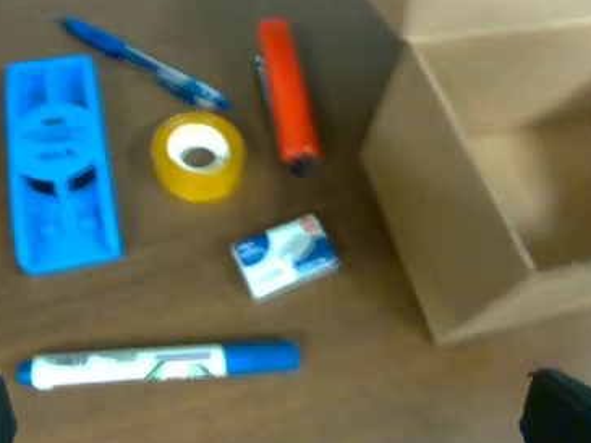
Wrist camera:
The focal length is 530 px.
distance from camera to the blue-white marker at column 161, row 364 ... 26 centimetres
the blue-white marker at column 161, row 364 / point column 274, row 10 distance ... 28 centimetres
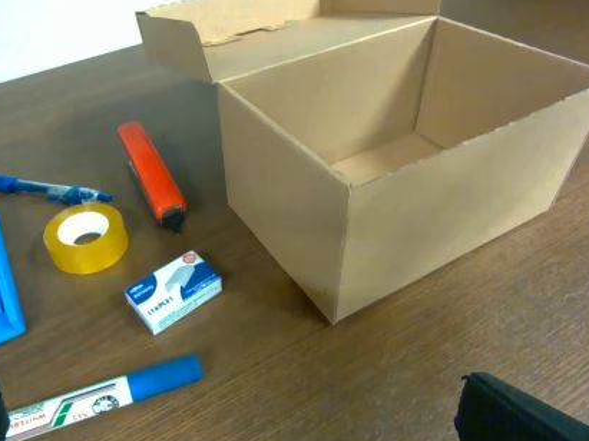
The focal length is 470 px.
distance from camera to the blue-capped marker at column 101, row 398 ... 22 centimetres
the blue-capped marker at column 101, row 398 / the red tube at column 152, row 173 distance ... 16 centimetres
